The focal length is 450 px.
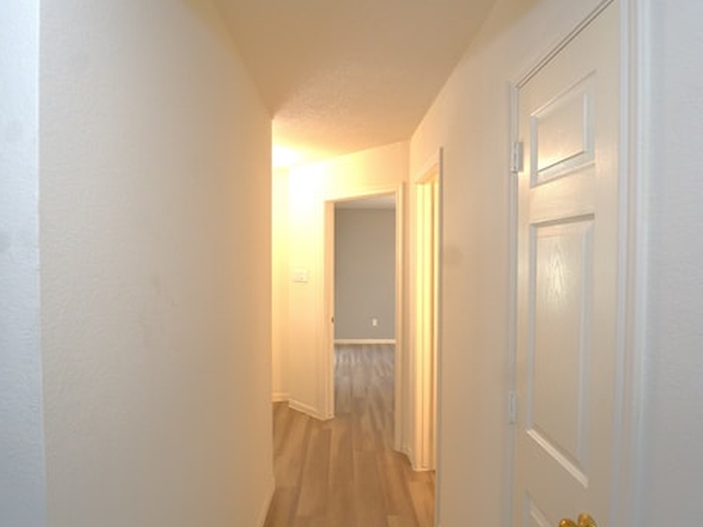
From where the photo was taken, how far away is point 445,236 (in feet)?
7.69

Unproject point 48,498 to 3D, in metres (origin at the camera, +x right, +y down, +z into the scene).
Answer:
(-0.47, 0.37, 0.69)

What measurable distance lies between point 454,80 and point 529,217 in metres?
1.15

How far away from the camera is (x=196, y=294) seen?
4.60 ft

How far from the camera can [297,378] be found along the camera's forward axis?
4.66m

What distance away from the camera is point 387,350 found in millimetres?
7924

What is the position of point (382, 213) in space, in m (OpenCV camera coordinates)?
(0.58, -0.92, 8.33)

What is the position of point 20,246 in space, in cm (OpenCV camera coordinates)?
(-50, -2, 68)

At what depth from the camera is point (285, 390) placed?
4836mm

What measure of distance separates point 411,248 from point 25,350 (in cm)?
288

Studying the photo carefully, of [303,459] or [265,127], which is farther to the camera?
[303,459]

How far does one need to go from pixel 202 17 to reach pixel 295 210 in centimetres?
323

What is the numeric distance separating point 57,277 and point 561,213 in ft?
3.53

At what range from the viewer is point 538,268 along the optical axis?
125cm

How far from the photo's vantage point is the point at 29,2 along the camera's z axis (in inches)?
27.1

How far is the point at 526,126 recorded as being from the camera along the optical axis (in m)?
1.33

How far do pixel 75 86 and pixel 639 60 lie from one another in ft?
3.22

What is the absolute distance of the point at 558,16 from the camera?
3.74 feet

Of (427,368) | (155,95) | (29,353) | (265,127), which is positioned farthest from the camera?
(427,368)

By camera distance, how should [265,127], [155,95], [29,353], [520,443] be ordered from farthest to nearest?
[265,127]
[520,443]
[155,95]
[29,353]

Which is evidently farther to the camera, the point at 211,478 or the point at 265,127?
the point at 265,127

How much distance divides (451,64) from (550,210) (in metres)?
1.25
